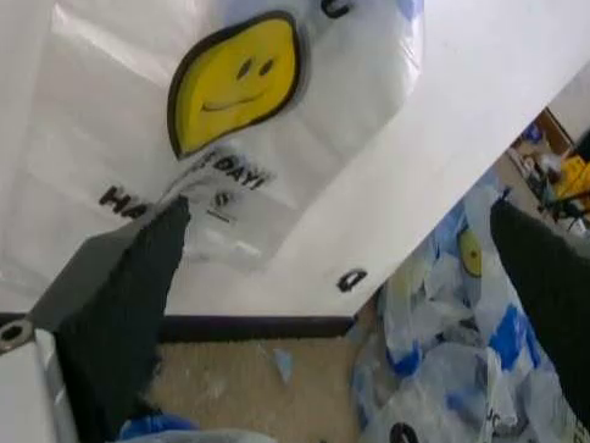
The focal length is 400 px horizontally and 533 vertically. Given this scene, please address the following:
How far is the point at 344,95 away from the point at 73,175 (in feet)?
0.766

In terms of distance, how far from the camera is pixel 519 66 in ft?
1.698

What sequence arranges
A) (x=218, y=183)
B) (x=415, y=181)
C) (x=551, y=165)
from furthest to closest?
(x=551, y=165)
(x=415, y=181)
(x=218, y=183)

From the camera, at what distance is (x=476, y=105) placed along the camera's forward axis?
53.6 centimetres

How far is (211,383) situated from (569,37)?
2.077ft

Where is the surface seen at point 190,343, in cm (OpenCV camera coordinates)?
(-16.2, 14.4, 62.8)

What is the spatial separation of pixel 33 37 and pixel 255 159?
20.2cm

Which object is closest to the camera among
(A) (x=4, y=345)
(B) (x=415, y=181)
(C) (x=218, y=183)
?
(A) (x=4, y=345)

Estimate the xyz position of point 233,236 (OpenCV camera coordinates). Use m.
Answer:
(-0.070, 0.013, 0.463)

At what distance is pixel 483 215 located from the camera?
0.800 meters

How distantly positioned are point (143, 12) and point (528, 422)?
83.4 cm

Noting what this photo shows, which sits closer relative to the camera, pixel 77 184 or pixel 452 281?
pixel 77 184

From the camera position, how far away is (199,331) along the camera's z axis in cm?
62.3

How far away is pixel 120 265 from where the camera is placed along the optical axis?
9.2 cm

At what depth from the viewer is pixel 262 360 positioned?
2.304ft

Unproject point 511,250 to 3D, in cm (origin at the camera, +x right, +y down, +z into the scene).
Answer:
(6.3, 0.6, 11.2)

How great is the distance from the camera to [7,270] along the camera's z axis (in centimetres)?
30.8

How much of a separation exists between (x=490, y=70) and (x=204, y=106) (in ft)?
1.285

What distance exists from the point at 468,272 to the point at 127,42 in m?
0.722

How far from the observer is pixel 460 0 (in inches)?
16.01

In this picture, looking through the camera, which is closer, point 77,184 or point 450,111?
point 77,184

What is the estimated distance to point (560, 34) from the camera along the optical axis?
50.7 cm

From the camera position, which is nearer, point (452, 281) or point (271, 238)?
point (271, 238)
